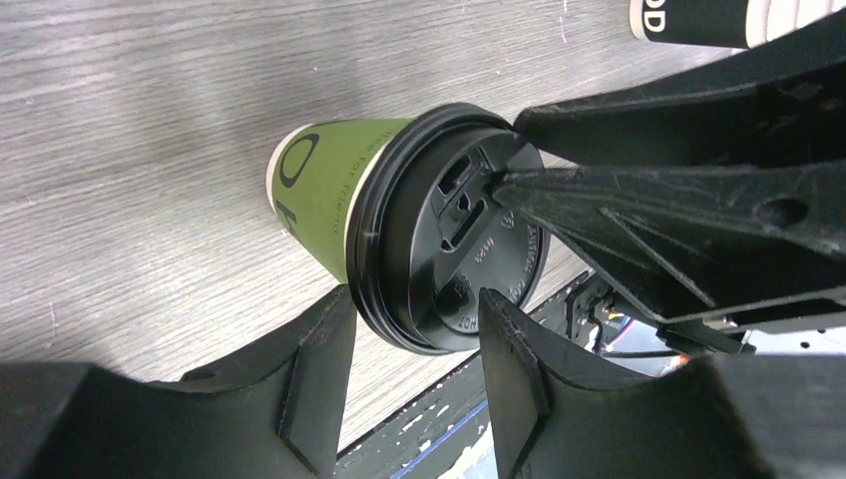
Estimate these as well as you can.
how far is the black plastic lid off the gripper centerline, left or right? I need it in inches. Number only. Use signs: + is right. 0.3
